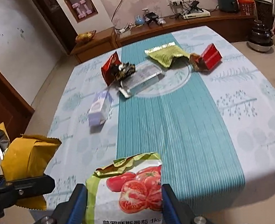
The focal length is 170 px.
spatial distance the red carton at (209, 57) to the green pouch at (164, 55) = 0.14 m.
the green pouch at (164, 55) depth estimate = 0.50 m.
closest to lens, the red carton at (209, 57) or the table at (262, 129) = The table.
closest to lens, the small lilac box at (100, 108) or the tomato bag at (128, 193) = The tomato bag.
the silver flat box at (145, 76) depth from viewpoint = 0.46 m.
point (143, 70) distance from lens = 0.48 m.
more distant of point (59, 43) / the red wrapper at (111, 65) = Point (59, 43).
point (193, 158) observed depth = 0.28 m.
